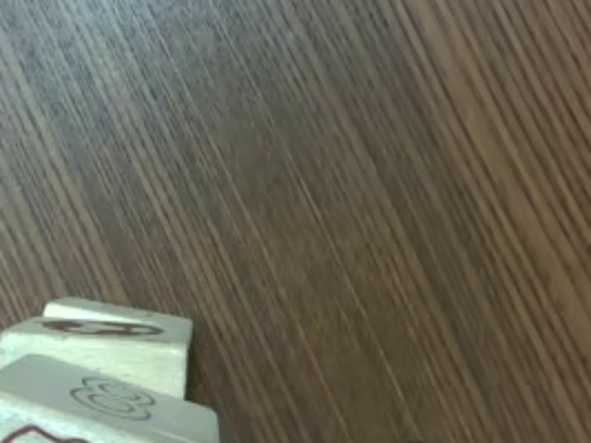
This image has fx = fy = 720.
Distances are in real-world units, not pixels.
The point at (403,362) lies at a distance from the point at (125,282) of about 6.8 cm.
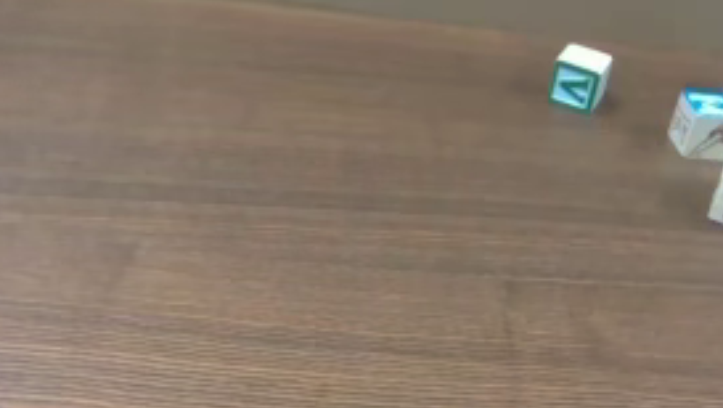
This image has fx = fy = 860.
The point at (54,99) lies at a distance from the point at (154,221) of about 12.5 cm.
